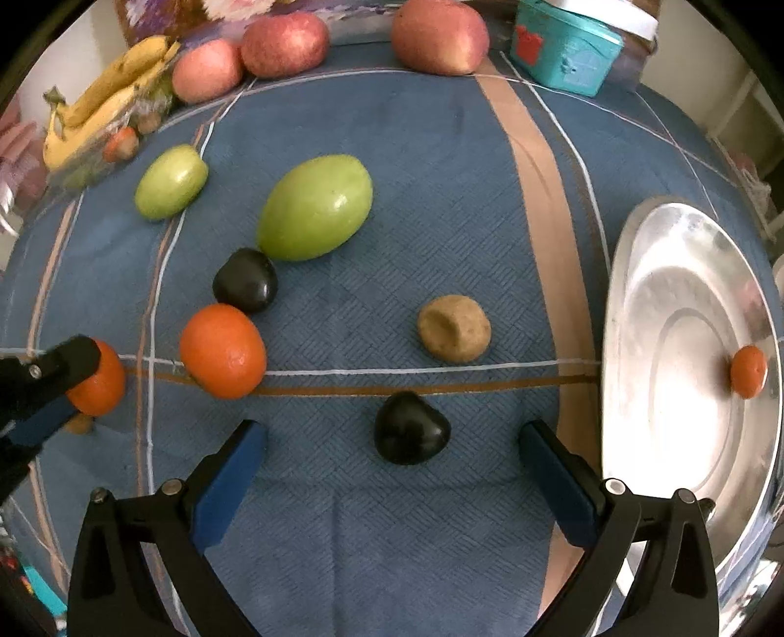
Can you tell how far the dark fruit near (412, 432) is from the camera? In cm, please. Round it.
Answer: ~10 centimeters
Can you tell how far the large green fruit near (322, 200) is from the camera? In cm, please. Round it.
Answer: ~10 centimeters
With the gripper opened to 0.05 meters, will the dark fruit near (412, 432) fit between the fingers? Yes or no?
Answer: yes
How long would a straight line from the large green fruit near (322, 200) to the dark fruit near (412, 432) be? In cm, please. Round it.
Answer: ~9 centimeters
